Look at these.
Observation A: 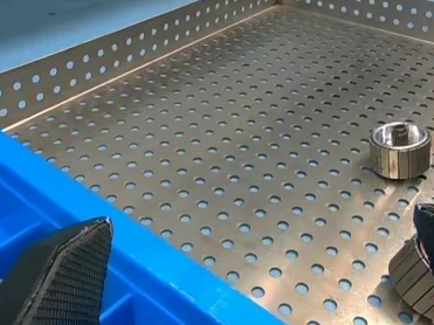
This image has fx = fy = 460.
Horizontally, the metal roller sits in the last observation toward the right.
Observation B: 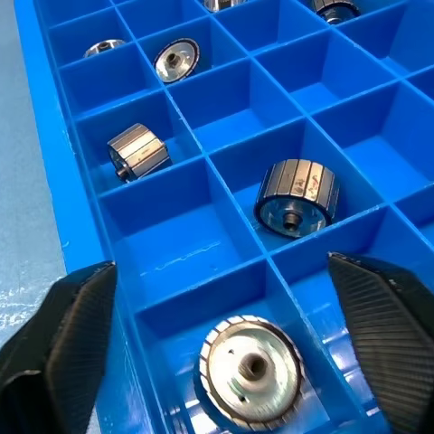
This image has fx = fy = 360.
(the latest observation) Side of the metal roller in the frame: right.
